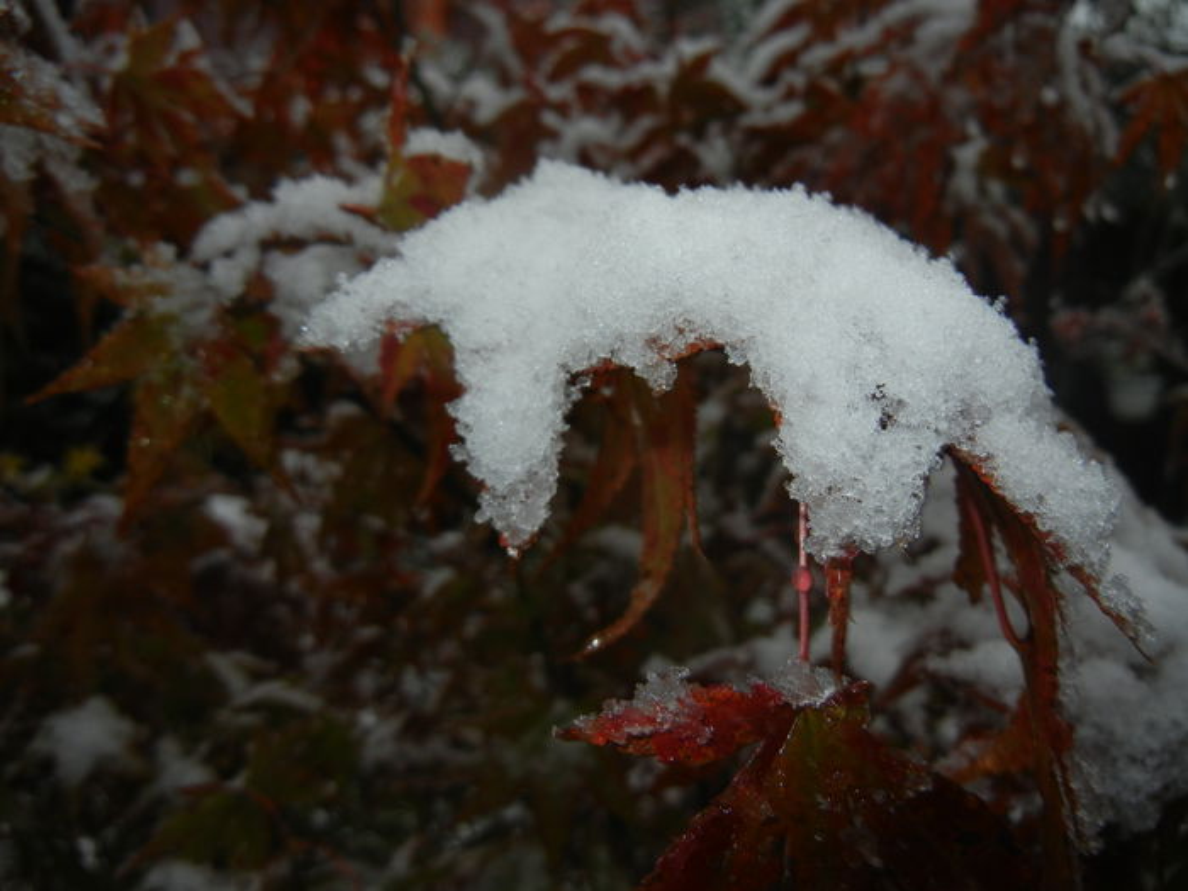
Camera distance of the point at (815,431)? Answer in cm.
approx. 9.4 cm
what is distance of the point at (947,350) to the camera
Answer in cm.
approx. 9.7 cm
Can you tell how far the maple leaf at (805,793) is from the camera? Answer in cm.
approx. 9.6 cm
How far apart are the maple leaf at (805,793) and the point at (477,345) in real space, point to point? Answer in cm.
approx. 5.9 cm
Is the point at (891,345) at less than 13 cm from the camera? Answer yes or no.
yes
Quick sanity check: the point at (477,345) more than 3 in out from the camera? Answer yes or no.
yes
